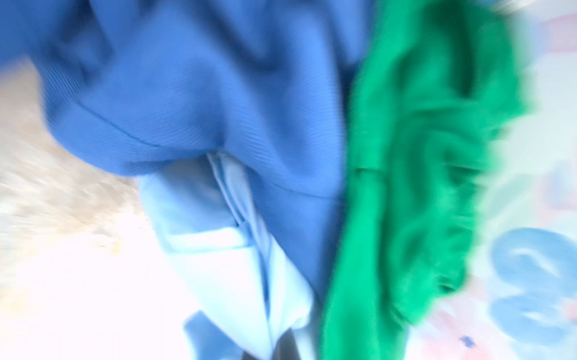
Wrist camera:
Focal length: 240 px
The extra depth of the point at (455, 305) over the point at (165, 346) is 12.9 cm.
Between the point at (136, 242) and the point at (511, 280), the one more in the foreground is the point at (136, 242).
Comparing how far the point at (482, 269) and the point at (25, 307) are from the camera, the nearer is the point at (25, 307).
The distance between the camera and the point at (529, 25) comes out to 23.2 cm.
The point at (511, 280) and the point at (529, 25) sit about 22.3 cm from each other.
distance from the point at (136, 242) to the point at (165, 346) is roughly 6.8 cm
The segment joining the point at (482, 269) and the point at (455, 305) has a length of 5.2 cm.
